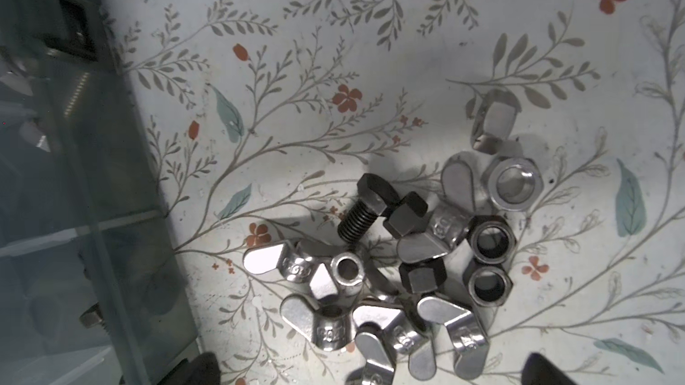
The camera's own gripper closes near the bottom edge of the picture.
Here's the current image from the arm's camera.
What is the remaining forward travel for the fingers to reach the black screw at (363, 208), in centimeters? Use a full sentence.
The gripper's remaining advance to be level with the black screw at (363, 208) is 7.2 cm.

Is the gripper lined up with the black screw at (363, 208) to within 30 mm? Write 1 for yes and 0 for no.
1

